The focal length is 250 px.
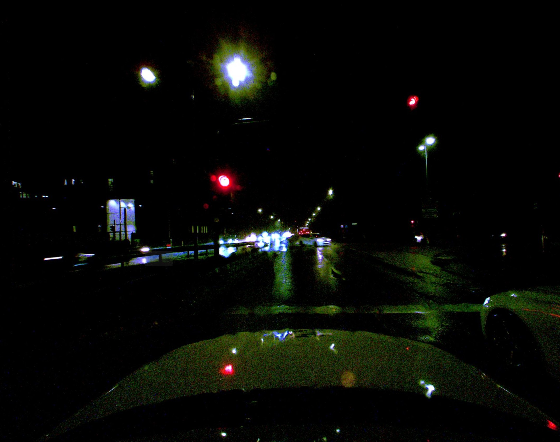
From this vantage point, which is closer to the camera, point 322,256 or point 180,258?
point 180,258

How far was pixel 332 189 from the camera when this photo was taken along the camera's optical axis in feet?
191

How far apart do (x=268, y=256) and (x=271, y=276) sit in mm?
5816

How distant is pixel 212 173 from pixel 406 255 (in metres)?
12.2

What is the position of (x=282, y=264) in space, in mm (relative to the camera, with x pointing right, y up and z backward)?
(182, -2144, -12552)

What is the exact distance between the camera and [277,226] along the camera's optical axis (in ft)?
140

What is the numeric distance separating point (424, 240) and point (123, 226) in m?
35.2

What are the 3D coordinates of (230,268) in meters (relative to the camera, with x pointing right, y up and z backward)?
(-1.85, -1.77, -9.76)

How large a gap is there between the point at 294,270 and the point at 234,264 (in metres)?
2.54

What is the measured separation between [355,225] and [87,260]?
40673 millimetres

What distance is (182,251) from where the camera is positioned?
50.5 ft

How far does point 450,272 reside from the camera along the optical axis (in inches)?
337

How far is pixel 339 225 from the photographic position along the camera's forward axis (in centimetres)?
5213

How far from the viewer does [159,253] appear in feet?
45.7

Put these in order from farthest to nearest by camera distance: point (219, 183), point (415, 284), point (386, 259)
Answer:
point (386, 259) → point (219, 183) → point (415, 284)

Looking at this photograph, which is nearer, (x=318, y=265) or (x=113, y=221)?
(x=318, y=265)

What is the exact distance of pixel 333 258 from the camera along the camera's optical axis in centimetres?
1436

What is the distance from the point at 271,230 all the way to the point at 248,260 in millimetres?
29929

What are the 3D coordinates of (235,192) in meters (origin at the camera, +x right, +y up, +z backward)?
(-1.53, 0.98, -9.14)

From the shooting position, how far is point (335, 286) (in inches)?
281

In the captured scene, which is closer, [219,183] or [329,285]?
[329,285]

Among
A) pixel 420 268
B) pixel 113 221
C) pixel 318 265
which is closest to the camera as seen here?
pixel 420 268

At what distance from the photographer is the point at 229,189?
358 inches
